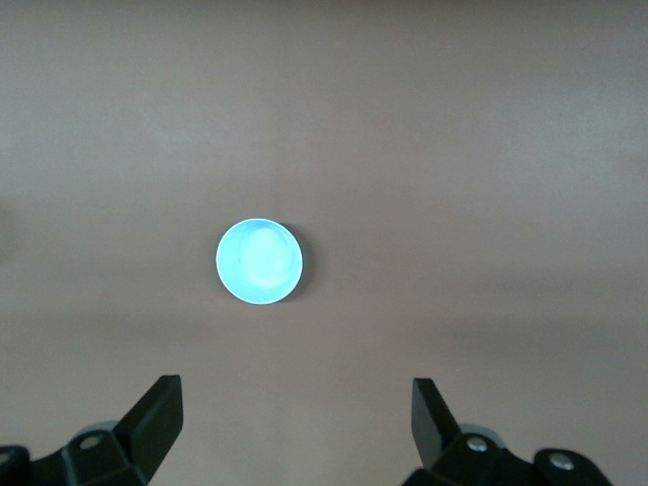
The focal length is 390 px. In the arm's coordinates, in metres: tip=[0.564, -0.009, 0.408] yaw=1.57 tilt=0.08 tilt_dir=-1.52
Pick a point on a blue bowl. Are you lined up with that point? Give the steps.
Blue bowl: pixel (259, 262)
Going straight down, the gripper lands at: (340, 251)
Error right in the image ~ -0.118 m
Error up in the image ~ -0.015 m
Image right, in the arm's axes = (cos(yaw), sin(yaw)) = (cos(1.57), sin(1.57)) = (0.001, 1.000)
Image up, in the arm's axes = (-sin(yaw), cos(yaw)) = (-1.000, 0.001)
Move = error right * image right + error up * image up = -0.118 * (0.001, 1.000) + (-0.015) * (-1.000, 0.001) = (0.015, -0.118) m
Target = tip + move = (0.564, -0.009) + (0.015, -0.118) = (0.579, -0.127) m
Distance to move = sqrt(0.015**2 + (-0.118)**2) = 0.119 m
Lined up (within 0.02 m)? 0.119 >= 0.02, so no
